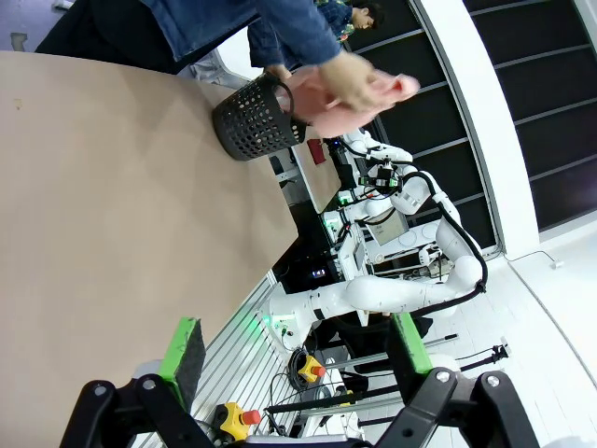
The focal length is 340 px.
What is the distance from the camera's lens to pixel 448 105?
3.881m

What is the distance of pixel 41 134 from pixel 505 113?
4.418 meters

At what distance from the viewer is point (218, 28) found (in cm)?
64.3

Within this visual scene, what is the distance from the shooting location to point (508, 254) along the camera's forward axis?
3932 millimetres

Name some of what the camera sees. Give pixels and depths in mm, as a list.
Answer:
- table (103, 234): 456 mm
- basket (253, 118): 847 mm

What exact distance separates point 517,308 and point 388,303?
291.3 cm

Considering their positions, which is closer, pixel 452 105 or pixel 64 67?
pixel 64 67

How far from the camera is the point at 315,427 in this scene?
43.48 inches

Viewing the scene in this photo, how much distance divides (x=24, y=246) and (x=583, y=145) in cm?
532.7

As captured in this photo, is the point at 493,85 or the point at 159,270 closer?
the point at 159,270

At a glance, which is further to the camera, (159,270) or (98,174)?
(159,270)

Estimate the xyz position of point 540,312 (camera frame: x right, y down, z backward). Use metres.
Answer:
(2.470, 0.838, -2.746)

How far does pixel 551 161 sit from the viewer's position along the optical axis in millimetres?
3528

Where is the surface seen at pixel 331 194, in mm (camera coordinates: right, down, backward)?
(259, -269, -2572)

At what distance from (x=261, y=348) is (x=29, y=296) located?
81.9 centimetres

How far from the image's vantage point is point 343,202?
2789 mm

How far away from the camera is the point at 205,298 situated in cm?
64.7

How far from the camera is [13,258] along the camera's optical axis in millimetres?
303
